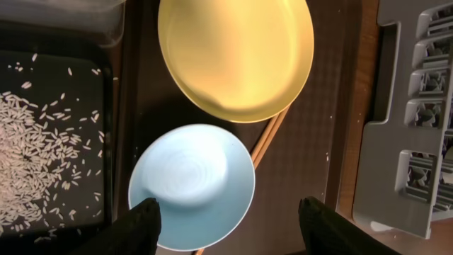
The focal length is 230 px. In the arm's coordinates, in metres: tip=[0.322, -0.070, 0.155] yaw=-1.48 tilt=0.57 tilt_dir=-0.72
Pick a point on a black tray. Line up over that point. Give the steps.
Black tray: pixel (64, 52)
Where the gripper would land: (163, 149)
Offset right in the picture ~ -0.083 m
Offset up in the picture ~ 0.090 m
Picture right, in the arm's axes = (cos(yaw), sin(yaw)) = (cos(-1.48), sin(-1.48)) = (0.091, -0.996)
Picture up, in the arm's axes = (-sin(yaw), cos(yaw)) = (0.996, 0.091)
Move = offset right * picture right + offset up * picture up = -0.083 * (0.091, -0.996) + 0.090 * (0.996, 0.091) = (0.082, 0.091) m
New position = tip + move = (0.322, -0.070) + (0.082, 0.091) = (0.404, 0.021) m
Length of the move = sqrt(0.082**2 + 0.091**2) = 0.122 m
Already lined up (within 0.02 m)? 0.122 >= 0.02, so no
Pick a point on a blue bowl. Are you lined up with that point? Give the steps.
Blue bowl: pixel (194, 170)
Where the gripper would land: (163, 149)
Offset right in the picture ~ 0.033 m
Offset up in the picture ~ -0.025 m
Picture right, in the arm's axes = (cos(yaw), sin(yaw)) = (cos(-1.48), sin(-1.48)) = (0.091, -0.996)
Picture up, in the arm's axes = (-sin(yaw), cos(yaw)) = (0.996, 0.091)
Move = offset right * picture right + offset up * picture up = 0.033 * (0.091, -0.996) + (-0.025) * (0.996, 0.091) = (-0.022, -0.035) m
New position = tip + move = (0.322, -0.070) + (-0.022, -0.035) = (0.300, -0.105) m
Length of the move = sqrt((-0.022)**2 + (-0.035)**2) = 0.041 m
Lined up (within 0.02 m)? 0.041 >= 0.02, so no
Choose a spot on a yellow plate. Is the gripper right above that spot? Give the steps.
Yellow plate: pixel (236, 42)
Where the gripper would land: (163, 149)
Offset right in the picture ~ 0.082 m
Offset up in the picture ~ 0.117 m
Picture right, in the arm's axes = (cos(yaw), sin(yaw)) = (cos(-1.48), sin(-1.48)) = (0.091, -0.996)
Picture up, in the arm's axes = (-sin(yaw), cos(yaw)) = (0.996, 0.091)
Move = offset right * picture right + offset up * picture up = 0.082 * (0.091, -0.996) + 0.117 * (0.996, 0.091) = (0.124, -0.071) m
New position = tip + move = (0.322, -0.070) + (0.124, -0.071) = (0.446, -0.141) m
Length of the move = sqrt(0.124**2 + (-0.071)**2) = 0.143 m
Lined up (within 0.02 m)? 0.143 >= 0.02, so no
